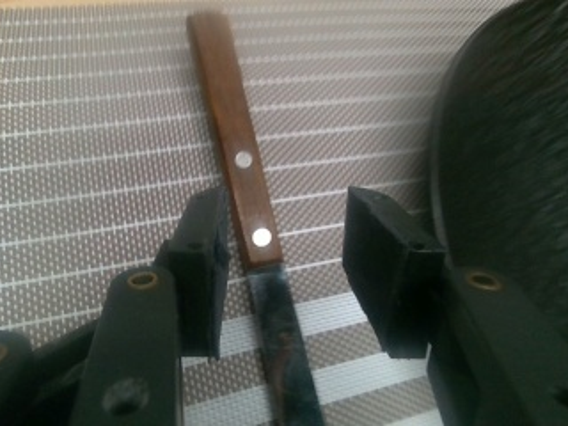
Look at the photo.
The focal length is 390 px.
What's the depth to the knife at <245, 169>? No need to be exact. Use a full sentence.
Measured from the camera, the knife at <245, 169> is 14 centimeters away.

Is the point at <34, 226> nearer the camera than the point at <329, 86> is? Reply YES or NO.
YES

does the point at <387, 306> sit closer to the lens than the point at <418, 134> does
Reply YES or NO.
YES

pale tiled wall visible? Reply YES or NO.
NO

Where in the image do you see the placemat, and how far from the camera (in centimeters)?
<93, 160>, 13 centimeters

